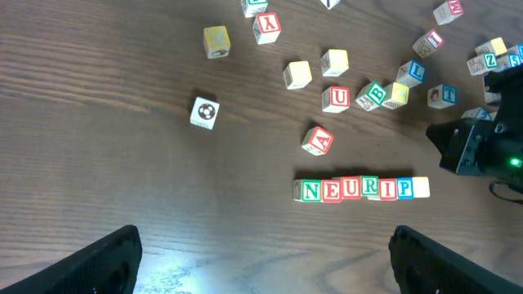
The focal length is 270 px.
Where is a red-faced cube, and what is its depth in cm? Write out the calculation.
Position in the image: (337, 94)
Opposite edges: (322, 100), (349, 100)
Size in the image = 349 − 322 = 27 px
Physical size ≈ 3.9 cm
Distance from the camera = focal length × physical size / size in the image = 270 × 3.9 / 27 = 39.0 cm
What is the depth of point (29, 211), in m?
0.302
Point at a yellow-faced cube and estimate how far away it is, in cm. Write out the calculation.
Position in the image: (297, 73)
Opposite edges: (283, 76), (310, 73)
Size in the image = √((310 − 283)² + (76 − 73)²) = 27 px
Physical size ≈ 4.0 cm
Distance from the camera = focal length × physical size / size in the image = 270 × 4.0 / 27 = 40.0 cm
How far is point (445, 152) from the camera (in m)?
0.328
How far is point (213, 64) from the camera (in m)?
0.382
